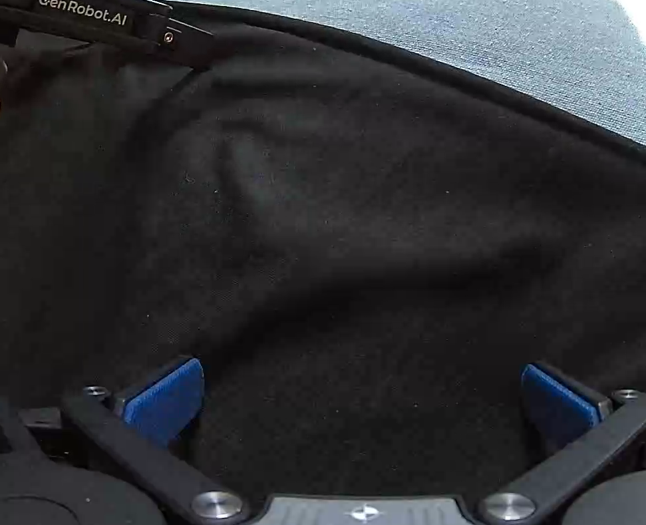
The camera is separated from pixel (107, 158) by 0.202 meters.
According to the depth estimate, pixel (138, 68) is 0.228 meters from the camera.
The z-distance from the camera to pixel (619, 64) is 0.195 meters.
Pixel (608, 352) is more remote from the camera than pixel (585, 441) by 0.064 meters.
